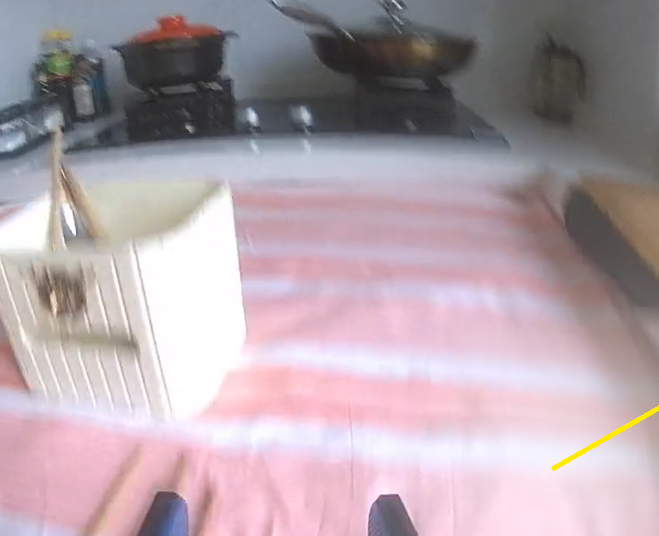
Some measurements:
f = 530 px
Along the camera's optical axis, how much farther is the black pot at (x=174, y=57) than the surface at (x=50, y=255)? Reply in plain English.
62.7 centimetres more distance.

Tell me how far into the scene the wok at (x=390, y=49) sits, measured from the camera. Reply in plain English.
It's roughly 83.9 centimetres from the lens.

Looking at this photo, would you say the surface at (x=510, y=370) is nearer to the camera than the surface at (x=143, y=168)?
yep

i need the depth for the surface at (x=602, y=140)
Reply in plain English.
Estimated at 94.3 centimetres.

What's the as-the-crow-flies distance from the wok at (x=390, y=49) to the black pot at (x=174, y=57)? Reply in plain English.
Around 39.3 centimetres.

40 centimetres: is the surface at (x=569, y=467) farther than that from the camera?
nope

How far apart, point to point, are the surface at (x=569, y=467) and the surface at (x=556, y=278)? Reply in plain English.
They're about 26.3 centimetres apart.

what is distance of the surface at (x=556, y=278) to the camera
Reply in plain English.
Depth: 51.3 centimetres.

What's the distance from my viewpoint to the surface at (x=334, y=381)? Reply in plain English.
36.6 centimetres from the camera.

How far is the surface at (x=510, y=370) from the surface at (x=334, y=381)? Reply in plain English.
Just about 13.3 centimetres.

